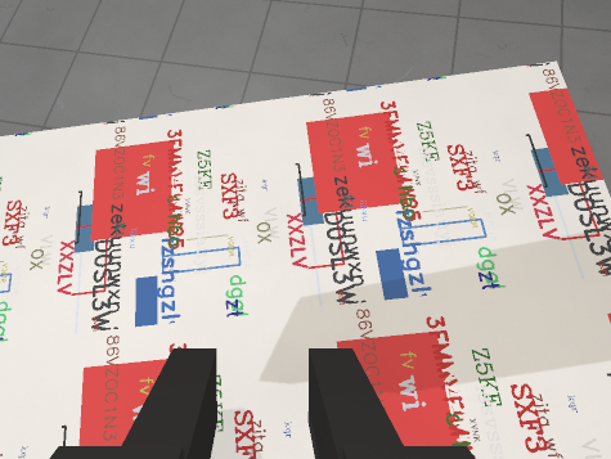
Measure how far pixel x=142, y=108 and pixel x=278, y=450 are from each other.
1. 9.2cm
2. 15.3cm
Answer:
2.
Give me the range from the camera to pixel x=319, y=247.
1. 4.8cm
2. 19.7cm
3. 2.4cm
4. 9.7cm
Answer:
2.
What distance is there between pixel x=37, y=73 and pixel x=246, y=3?
1. 10.6cm
2. 6.2cm
Answer:
1.
the depth at pixel x=470, y=242?
1. 19.6cm
2. 9.8cm
Answer:
1.
How far does the camera sit from pixel x=142, y=108?
1. 15.9cm
2. 22.4cm
Answer:
2.
Pixel x=246, y=3 is how far from the camera?
1. 10.3cm
2. 15.9cm
3. 24.5cm
4. 37.7cm
Answer:
3.
Determine whether pixel x=278, y=450 is positioned farther from the camera than pixel x=468, y=53.
1. No
2. Yes
Answer:
1.
